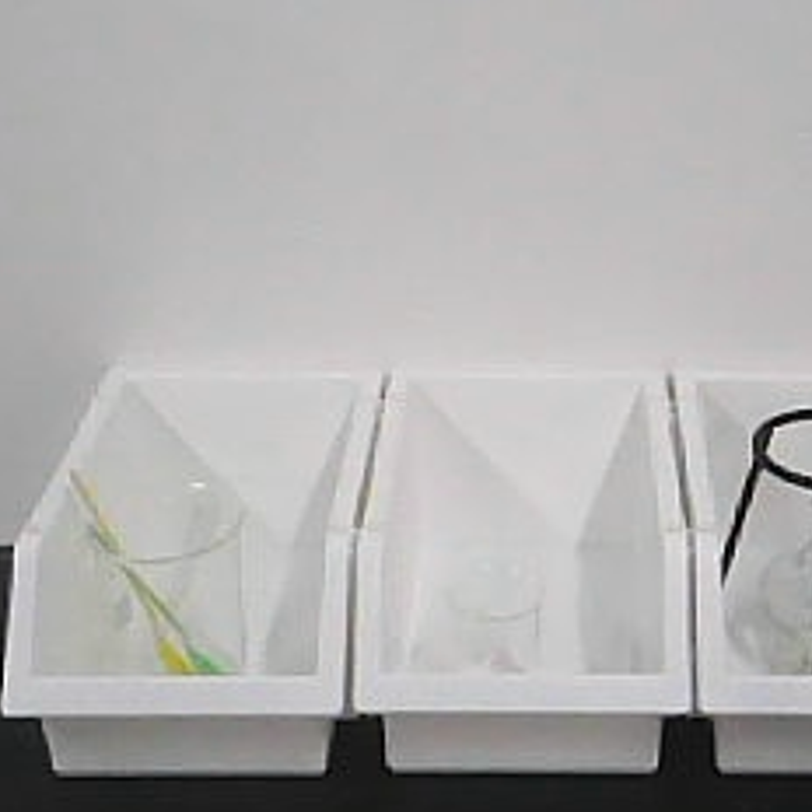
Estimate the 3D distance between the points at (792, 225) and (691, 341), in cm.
8.7
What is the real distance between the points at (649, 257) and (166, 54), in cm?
27.7
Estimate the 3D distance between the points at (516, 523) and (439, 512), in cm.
4.5
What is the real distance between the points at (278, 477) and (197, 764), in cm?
20.8
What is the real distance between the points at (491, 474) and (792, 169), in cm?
24.1
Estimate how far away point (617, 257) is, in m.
0.941
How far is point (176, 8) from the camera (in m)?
0.881
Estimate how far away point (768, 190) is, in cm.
92.3
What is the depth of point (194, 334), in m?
0.958
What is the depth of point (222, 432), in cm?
96.6
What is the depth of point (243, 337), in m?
0.959
